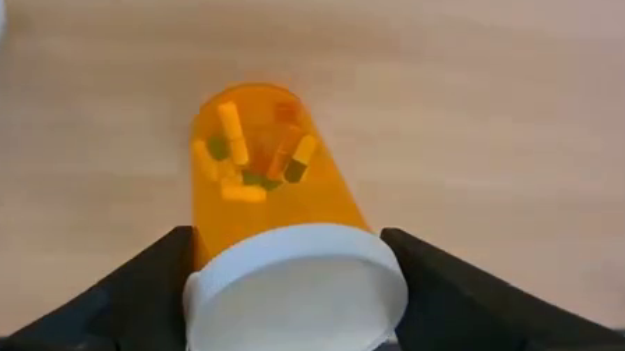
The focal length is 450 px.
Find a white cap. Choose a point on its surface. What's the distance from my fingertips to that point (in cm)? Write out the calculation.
Where the fingertips would meet: at (290, 247), depth: about 11.0 cm
White cap: at (295, 301), depth: about 8.0 cm
Forward = object depth - fingertip depth = 8.0 - 11.0 = -3.0 cm
Right of the fingertips: about -0.2 cm
Down from the fingertips: about 0.4 cm
Distance = sqrt(forward^2 + right^2 + down^2) = sqrt((-3.0)^2 + (-0.2)^2 + 0.4^2) = 3.0 cm
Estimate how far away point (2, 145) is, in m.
0.140
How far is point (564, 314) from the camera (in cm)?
6.5
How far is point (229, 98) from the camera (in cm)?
13.3
